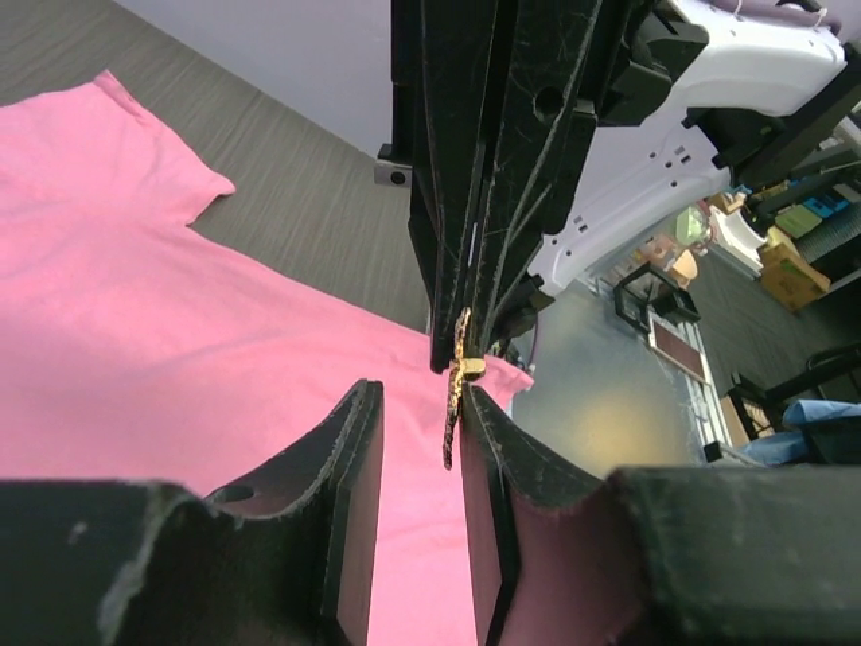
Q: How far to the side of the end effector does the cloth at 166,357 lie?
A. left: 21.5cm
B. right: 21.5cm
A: A.
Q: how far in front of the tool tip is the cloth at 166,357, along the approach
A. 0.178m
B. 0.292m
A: A.
